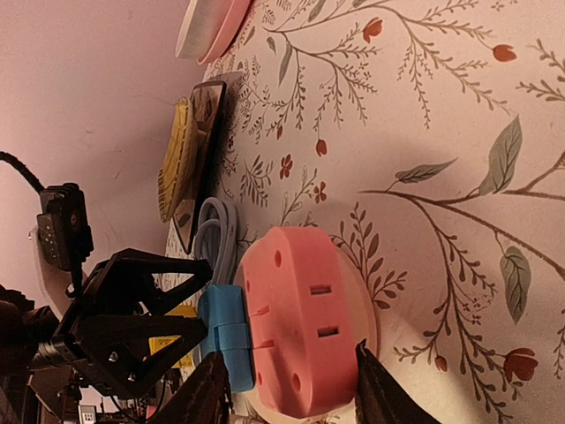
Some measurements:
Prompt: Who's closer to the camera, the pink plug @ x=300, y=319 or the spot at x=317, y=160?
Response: the pink plug @ x=300, y=319

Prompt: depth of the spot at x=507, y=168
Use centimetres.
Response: 7.8 cm

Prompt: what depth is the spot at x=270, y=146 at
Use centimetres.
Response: 22.7 cm

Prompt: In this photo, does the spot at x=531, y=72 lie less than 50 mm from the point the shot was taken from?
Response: nope

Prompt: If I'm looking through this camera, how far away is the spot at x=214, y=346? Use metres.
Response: 0.155 m

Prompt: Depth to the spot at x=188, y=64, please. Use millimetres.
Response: 538 mm

